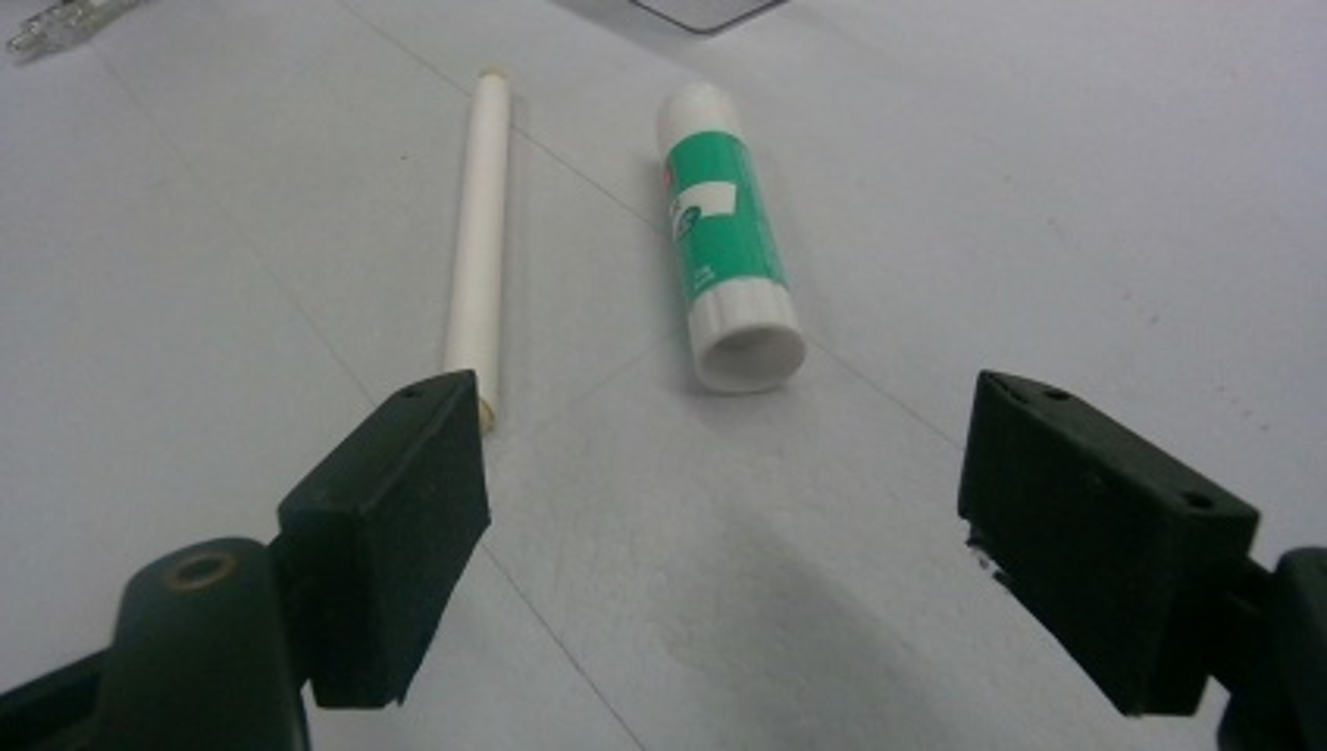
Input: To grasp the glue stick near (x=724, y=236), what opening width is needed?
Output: Something like 2.3 cm.
